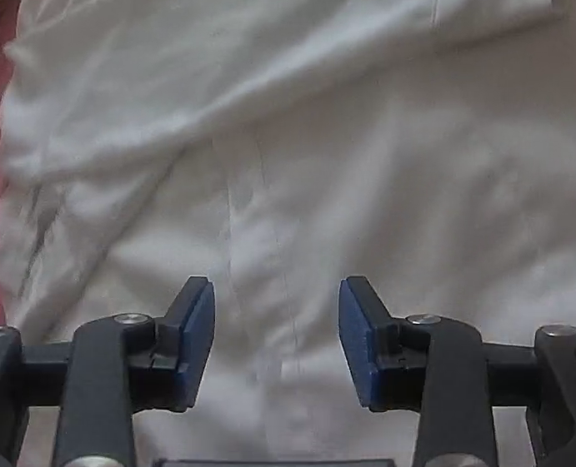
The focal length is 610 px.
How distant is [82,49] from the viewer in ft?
1.346

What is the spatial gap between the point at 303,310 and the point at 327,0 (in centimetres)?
12.3

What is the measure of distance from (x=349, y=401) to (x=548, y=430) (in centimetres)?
12.2

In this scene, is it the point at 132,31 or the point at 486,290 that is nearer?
the point at 486,290

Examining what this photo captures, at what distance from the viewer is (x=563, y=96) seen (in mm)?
161

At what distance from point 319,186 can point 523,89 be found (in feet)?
0.270

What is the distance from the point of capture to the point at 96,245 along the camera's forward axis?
33.1cm

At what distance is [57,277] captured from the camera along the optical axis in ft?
1.149

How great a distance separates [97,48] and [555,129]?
0.328 meters

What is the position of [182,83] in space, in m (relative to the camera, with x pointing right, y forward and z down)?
(-0.055, 0.314, -0.077)

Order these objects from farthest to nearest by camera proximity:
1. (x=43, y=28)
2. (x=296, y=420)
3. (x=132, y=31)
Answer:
(x=43, y=28) > (x=132, y=31) > (x=296, y=420)

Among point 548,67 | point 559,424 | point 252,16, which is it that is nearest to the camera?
point 559,424

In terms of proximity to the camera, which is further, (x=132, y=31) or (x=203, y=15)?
(x=132, y=31)

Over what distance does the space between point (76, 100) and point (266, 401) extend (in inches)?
10.54

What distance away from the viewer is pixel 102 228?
1.088 feet

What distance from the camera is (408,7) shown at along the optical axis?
20.3cm

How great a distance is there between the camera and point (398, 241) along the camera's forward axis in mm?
197

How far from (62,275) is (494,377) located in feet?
1.002

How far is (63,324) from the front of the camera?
33.8 cm

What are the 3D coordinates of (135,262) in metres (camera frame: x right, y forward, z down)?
(-0.075, 0.302, 0.015)

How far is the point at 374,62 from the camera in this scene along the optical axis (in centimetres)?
21.0

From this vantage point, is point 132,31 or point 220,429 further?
point 132,31

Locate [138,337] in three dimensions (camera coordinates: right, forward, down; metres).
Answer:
(-0.024, 0.097, 0.017)
